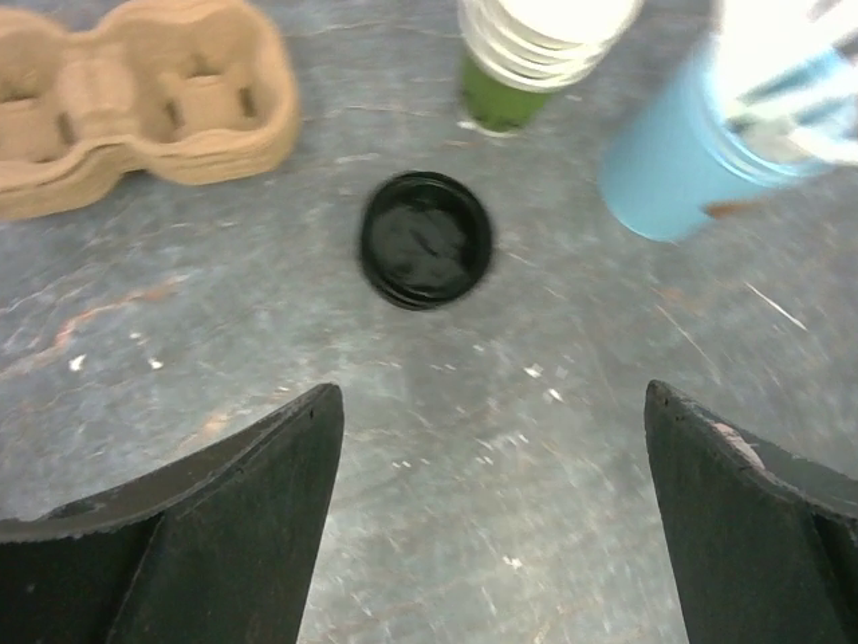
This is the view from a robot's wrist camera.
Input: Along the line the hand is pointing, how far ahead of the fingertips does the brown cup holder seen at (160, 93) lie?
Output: Roughly 27.4cm.
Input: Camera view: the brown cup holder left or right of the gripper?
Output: Left, that's it.
